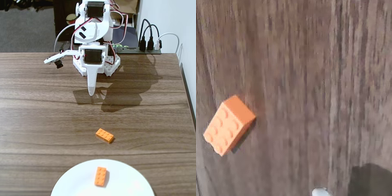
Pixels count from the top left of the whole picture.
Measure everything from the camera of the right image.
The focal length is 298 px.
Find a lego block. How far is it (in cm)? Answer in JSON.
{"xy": [230, 125], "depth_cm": 16.5}
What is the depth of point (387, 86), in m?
0.114
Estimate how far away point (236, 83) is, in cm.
16.5
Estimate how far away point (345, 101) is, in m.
0.127
